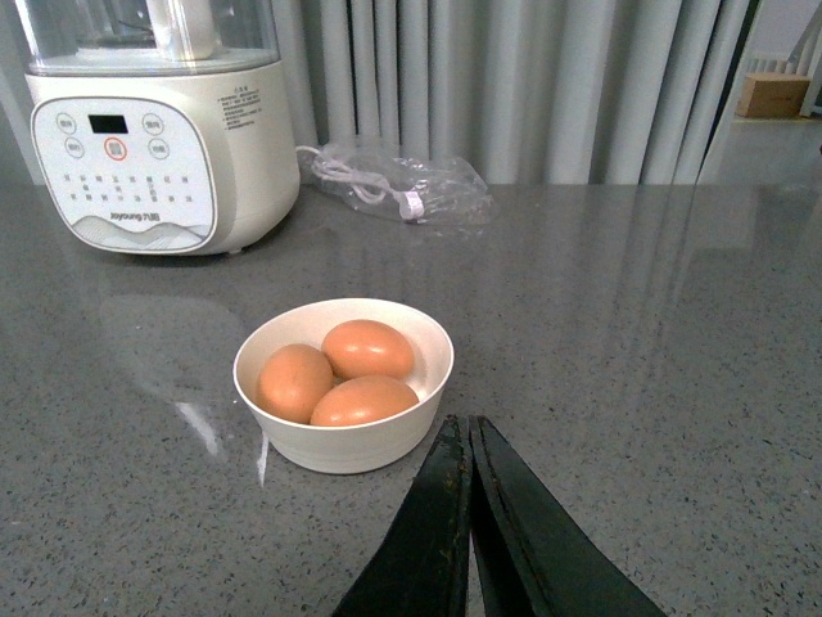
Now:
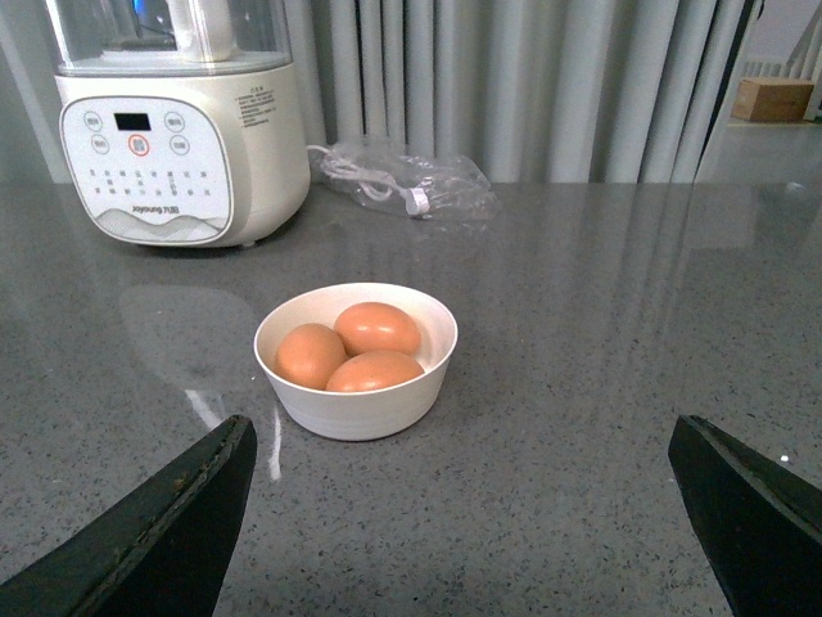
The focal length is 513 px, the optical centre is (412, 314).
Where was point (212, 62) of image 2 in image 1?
[193, 60]
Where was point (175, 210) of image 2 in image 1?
[155, 217]
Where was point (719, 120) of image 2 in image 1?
[723, 121]
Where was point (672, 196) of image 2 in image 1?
[674, 198]
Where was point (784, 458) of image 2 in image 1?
[805, 491]
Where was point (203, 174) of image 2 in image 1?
[184, 179]
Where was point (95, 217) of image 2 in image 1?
[71, 224]
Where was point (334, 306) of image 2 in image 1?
[322, 324]
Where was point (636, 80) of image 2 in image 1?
[637, 78]
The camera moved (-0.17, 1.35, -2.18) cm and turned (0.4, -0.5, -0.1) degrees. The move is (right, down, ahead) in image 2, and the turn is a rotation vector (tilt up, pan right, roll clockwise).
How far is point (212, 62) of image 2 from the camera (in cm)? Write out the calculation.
Match in image 1: (193, 60)
Lens distortion: small
Without the rotation = (193, 60) rotated by (-0.4, 0.5, 0.1) degrees = (199, 65)
Parallax in x = 199 - 212 = -13 px
Pixels from centre = 199 - 412 = -213 px
Depth = (focal length * move right - pixels from centre * move ahead) / parallax = (513 * (-0.17) - (-213) * (-2.18)) / (-13) = (-87.21 - 464.34) / (-13) = -551.55 / (-13) = 42.4 cm
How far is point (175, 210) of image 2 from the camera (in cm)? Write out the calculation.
Match in image 1: (155, 217)
Lens distortion: small
Without the rotation = (155, 217) rotated by (-0.4, 0.5, 0.1) degrees = (161, 221)
Parallax in x = 161 - 175 = -14 px
Pixels from centre = 161 - 412 = -251 px
Depth = (focal length * move right - pixels from centre * move ahead) / parallax = (513 * (-0.17) - (-251) * (-2.18)) / (-14) = (-87.21 - 547.18) / (-14) = -634.39 / (-14) = 45.3 cm
